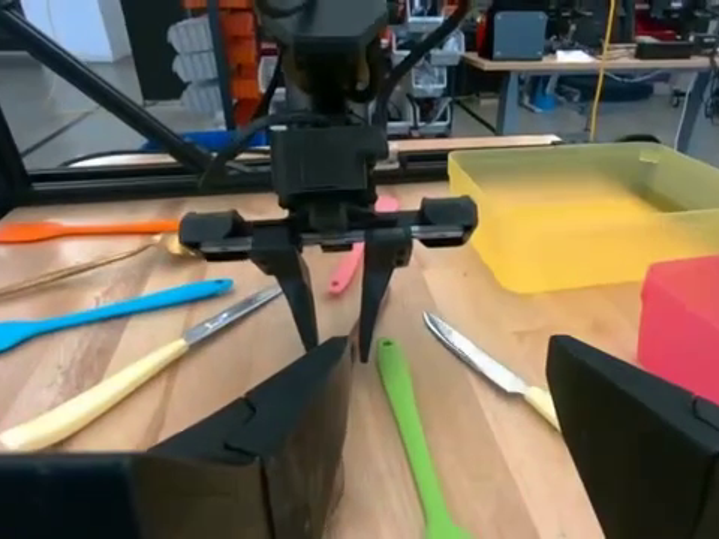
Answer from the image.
Between the spot at pixel x=575, y=26 and the spot at pixel x=605, y=424, which is at greater depth? Format: JSON Answer: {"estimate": "spot at pixel x=575, y=26"}
What's the depth of the green spatula in this frame in millimeters? Format: JSON Answer: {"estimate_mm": 269}
What's the range from the camera to the spot at pixel x=541, y=428 in millimeters? Format: JSON Answer: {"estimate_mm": 271}
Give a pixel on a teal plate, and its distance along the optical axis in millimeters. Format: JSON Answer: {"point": null, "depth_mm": null}
